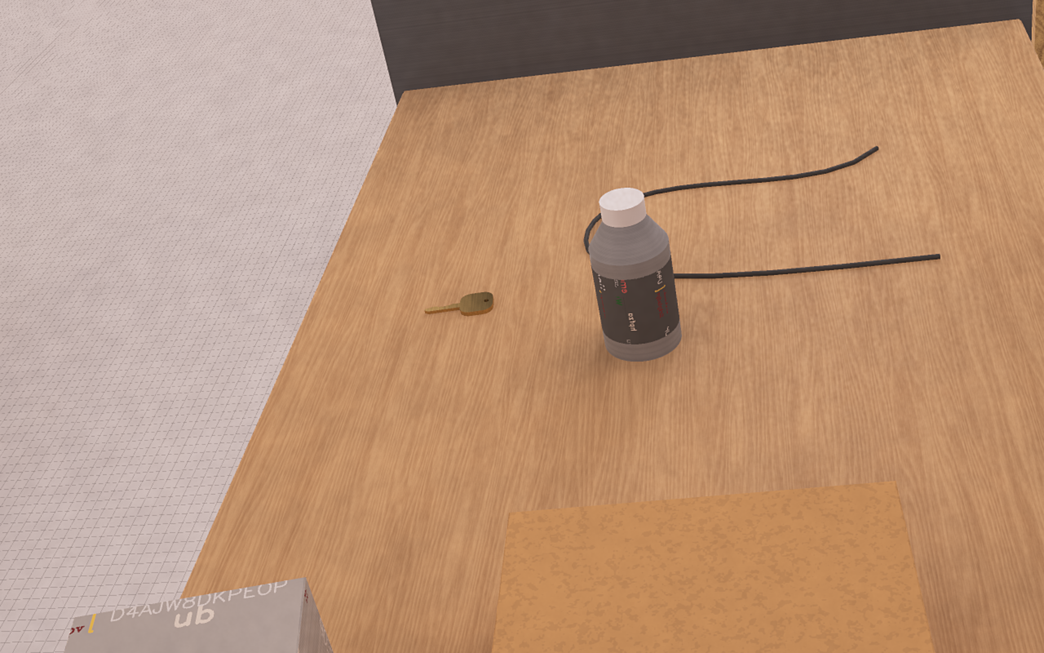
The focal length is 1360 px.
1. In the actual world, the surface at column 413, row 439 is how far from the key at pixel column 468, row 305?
15.5 cm.
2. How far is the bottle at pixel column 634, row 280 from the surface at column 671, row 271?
3.4 cm.
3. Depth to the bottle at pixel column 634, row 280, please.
90.6 cm.
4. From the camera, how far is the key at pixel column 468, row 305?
103.7 cm.
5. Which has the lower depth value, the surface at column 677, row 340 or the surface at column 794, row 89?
The surface at column 677, row 340.
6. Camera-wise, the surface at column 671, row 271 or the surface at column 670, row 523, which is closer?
The surface at column 670, row 523.
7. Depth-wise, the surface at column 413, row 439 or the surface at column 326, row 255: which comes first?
The surface at column 413, row 439.
